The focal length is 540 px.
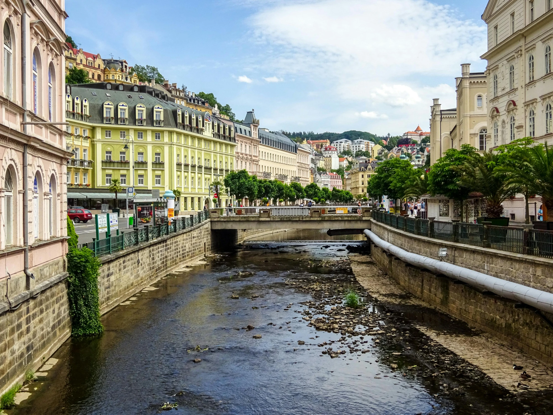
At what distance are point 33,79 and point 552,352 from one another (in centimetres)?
1788

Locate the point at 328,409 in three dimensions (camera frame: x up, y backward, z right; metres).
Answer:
(-5.39, -14.55, 1.39)

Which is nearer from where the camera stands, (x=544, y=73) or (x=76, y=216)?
(x=544, y=73)

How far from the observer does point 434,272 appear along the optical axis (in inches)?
1010

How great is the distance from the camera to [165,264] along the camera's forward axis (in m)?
37.1

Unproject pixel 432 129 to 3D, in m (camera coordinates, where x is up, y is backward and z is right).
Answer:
(10.67, -74.69, 21.37)

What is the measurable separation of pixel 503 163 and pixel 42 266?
22.9m

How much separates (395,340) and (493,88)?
26834mm

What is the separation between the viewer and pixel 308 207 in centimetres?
5228

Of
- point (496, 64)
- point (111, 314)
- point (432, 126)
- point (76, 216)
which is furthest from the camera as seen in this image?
point (432, 126)

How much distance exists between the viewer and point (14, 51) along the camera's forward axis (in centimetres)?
1487

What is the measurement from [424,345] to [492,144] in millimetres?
25281

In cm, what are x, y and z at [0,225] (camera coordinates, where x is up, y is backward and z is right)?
(-45, -1361, -690)

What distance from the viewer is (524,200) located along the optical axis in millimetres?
35000

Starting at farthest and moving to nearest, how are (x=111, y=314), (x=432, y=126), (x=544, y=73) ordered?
(x=432, y=126), (x=544, y=73), (x=111, y=314)

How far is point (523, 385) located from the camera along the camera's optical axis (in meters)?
15.6

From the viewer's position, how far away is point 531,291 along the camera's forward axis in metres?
16.8

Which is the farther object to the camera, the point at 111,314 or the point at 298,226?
the point at 298,226

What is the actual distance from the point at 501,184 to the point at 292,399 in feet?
55.7

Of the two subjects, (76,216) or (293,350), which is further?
(76,216)

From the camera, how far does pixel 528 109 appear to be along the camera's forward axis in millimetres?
34562

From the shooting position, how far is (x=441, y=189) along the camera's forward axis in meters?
34.1

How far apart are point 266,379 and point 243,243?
4664cm
